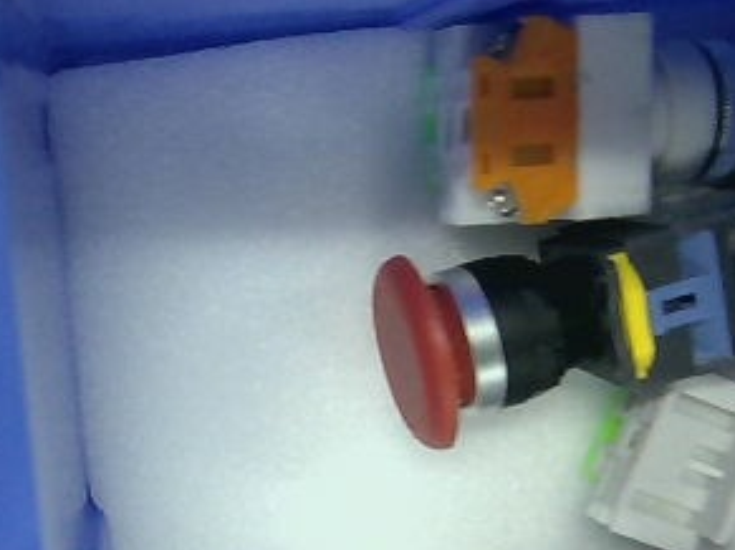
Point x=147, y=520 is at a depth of 10 in.
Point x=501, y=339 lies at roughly 9 in from the camera.
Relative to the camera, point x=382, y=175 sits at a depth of 10 in.
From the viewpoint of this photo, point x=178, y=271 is 9 in away.
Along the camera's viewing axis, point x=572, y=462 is 10 in out.
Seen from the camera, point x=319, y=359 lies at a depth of 10 in.
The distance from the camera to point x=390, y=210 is 10 in.
